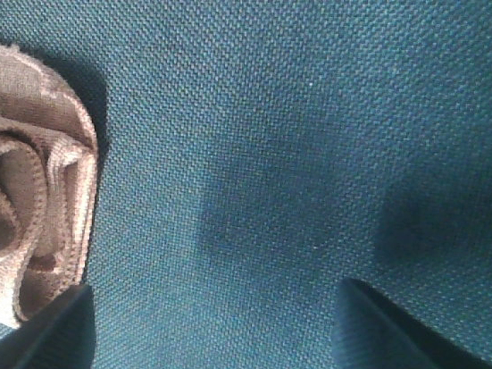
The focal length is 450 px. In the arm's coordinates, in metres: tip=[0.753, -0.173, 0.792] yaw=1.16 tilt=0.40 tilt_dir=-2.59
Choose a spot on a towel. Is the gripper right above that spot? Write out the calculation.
Towel: at (11, 145)
Going straight down, the gripper lands at: (238, 281)
Error right in the picture: about -0.067 m
Error up in the picture: about 0.045 m
Picture right, in the arm's axes = (cos(yaw), sin(yaw)) = (cos(1.16), sin(1.16)) = (0.399, 0.917)
Picture up, in the arm's axes = (-sin(yaw), cos(yaw)) = (-0.917, 0.399)
Move = error right * picture right + error up * picture up = -0.067 * (0.399, 0.917) + 0.045 * (-0.917, 0.399) = (-0.068, -0.043) m
Goal = tip + move = (0.753, -0.173) + (-0.068, -0.043) = (0.685, -0.216) m
Distance to move = sqrt((-0.068)^2 + (-0.043)^2) = 0.080 m
Lined up (within 0.02 m)? 0.080 >= 0.02, so no
